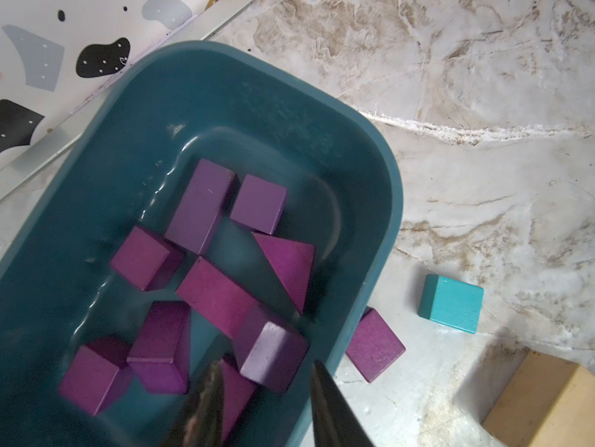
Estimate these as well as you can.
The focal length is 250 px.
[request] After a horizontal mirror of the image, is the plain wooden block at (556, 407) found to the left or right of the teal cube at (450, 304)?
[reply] Left
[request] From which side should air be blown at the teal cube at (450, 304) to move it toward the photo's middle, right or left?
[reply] Right
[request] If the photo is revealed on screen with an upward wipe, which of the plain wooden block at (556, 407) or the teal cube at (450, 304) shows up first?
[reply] The plain wooden block
